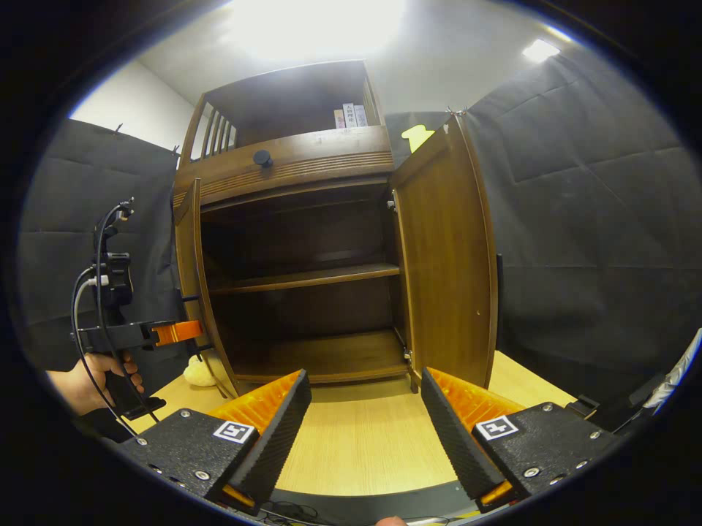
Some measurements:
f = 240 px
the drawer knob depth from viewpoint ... 16.9 inches.
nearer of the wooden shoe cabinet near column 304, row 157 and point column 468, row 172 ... Point column 468, row 172.
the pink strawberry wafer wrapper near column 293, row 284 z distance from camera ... Not in frame.
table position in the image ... column 363, row 439
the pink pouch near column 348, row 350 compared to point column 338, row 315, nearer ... No pink pouch in this image.
